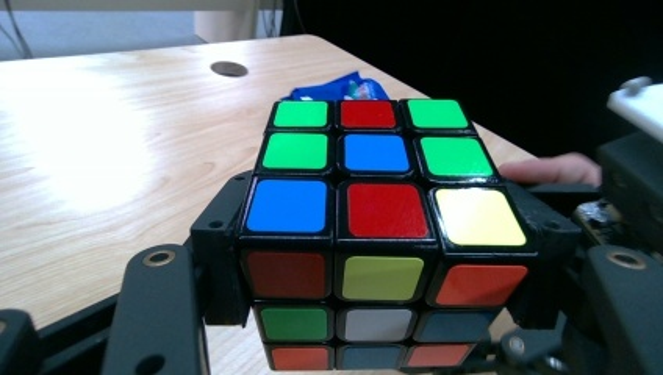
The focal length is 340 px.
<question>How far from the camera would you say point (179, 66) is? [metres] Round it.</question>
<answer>0.43</answer>
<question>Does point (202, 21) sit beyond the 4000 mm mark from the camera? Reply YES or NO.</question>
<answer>NO</answer>
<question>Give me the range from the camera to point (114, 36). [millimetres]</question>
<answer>1802</answer>
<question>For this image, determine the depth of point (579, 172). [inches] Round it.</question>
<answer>7</answer>
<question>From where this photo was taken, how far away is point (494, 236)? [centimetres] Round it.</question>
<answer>7</answer>
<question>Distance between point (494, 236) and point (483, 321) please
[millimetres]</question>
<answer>27</answer>
